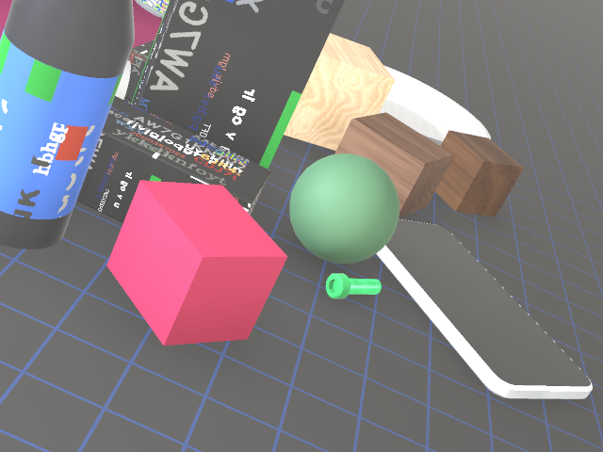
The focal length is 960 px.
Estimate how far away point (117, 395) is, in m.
0.339
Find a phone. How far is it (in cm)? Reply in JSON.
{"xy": [480, 316], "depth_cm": 49.9}
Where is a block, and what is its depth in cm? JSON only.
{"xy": [194, 263], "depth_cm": 36.2}
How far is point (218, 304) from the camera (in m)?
0.380
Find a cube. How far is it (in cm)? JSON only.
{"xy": [477, 174], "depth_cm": 63.2}
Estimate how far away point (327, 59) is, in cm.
61.1
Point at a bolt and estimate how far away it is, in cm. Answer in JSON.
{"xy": [350, 286], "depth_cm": 46.7}
